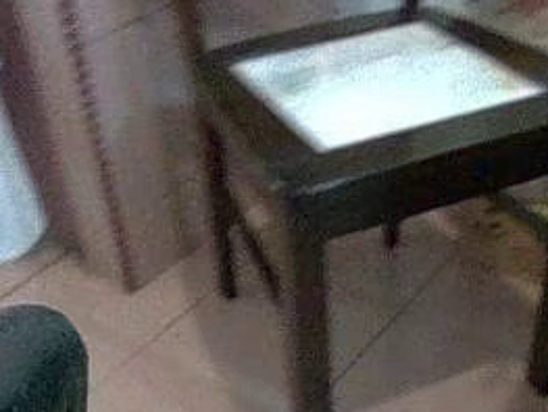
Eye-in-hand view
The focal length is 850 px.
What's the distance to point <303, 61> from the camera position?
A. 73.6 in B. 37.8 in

B

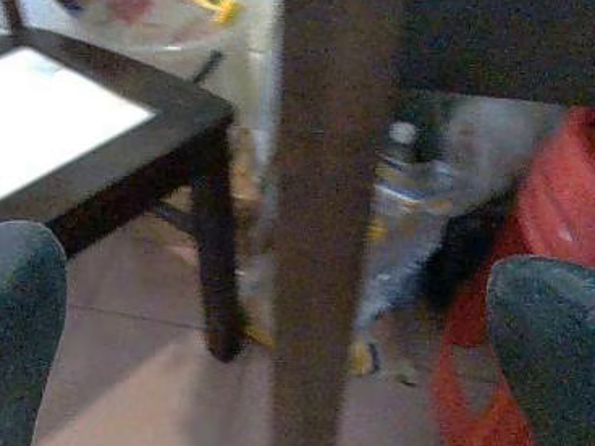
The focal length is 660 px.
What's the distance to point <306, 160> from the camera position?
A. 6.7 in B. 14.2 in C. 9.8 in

B

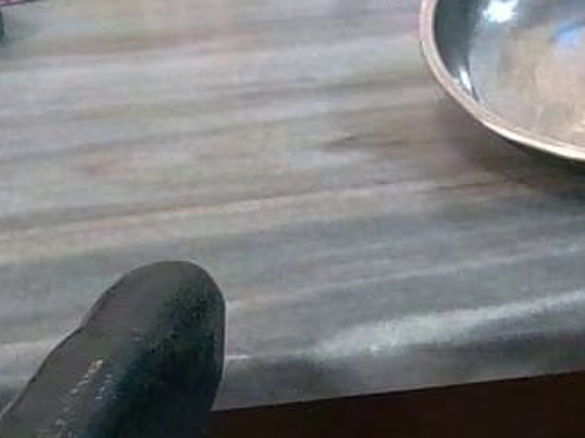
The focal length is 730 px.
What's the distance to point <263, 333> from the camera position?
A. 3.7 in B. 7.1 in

B

